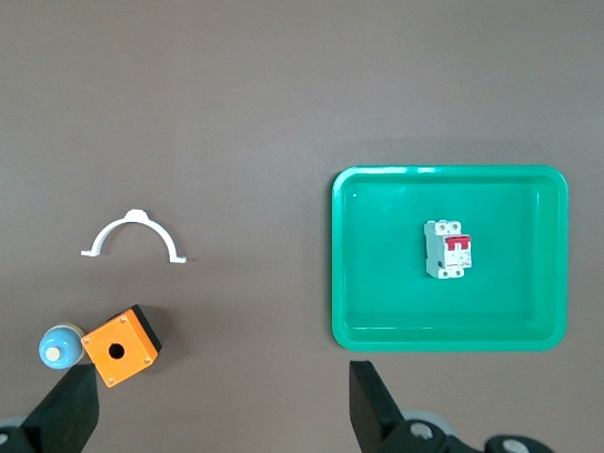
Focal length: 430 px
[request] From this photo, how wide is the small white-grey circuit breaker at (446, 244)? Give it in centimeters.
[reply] 5.8 cm
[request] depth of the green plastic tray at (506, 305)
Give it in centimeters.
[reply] 63.1 cm
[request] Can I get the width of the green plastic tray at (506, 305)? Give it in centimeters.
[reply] 33.2 cm
